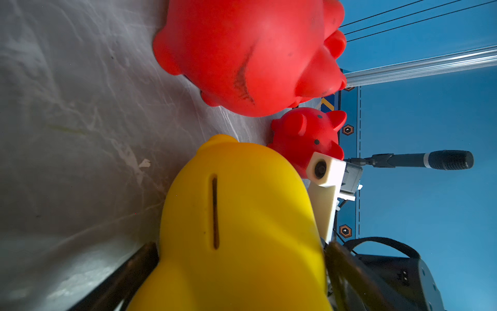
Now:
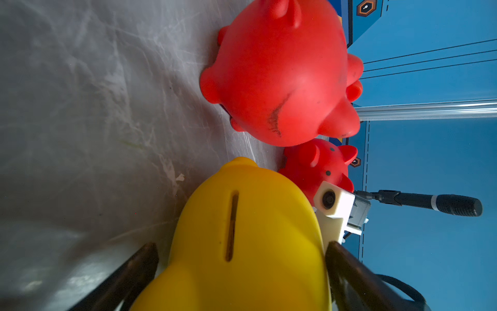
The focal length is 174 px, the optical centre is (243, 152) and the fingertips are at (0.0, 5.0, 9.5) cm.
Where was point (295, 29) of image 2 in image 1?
out of view
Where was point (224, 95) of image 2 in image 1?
[182, 61]
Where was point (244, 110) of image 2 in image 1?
[205, 76]
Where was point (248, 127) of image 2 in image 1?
[216, 97]
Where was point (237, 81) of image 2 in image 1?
[190, 39]
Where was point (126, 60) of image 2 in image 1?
[37, 22]
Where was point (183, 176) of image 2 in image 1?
[149, 162]
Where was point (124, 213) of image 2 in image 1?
[73, 210]
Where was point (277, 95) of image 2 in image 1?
[239, 50]
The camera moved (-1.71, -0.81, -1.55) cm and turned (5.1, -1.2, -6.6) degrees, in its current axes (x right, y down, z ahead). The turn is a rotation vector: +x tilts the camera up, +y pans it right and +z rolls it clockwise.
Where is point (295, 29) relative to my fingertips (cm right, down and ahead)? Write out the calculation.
Match in image 1: out of view, so can't triangulate
Estimated depth: about 10.2 cm
Right of the camera: about 3.1 cm
Down from the camera: about -6.8 cm
From the fingertips = (right, down, depth) - fingertips = (3.1, -6.8, 10.2) - (0.0, 5.0, 9.5) = (3.1, -11.8, 0.7) cm
Would closing now pinch that exact spot? no
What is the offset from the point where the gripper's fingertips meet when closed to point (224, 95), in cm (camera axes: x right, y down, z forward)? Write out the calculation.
Match in image 1: (182, 61)
Lens distortion: small
With the camera's turn undone = (182, 61) rotated by (-5.1, 1.2, 6.6) degrees = (198, 75)
Disparity in x = 198 - 224 = -26 px
Pixels from centre = 198 - 243 = -45 px
Depth = (focal length * move right - pixels from centre * move ahead) / disparity = (174 * (-1.71) - (-45) * (-1.55)) / (-26) = (-297.54 - 69.75) / (-26) = -367.29 / (-26) = 14.1 cm
Right of the camera: about -1.5 cm
Down from the camera: about -4.4 cm
From the fingertips = (right, down, depth) - fingertips = (-1.5, -4.4, 14.1) - (0.0, 5.0, 9.5) = (-1.5, -9.4, 4.6) cm
Would closing now pinch that exact spot? no
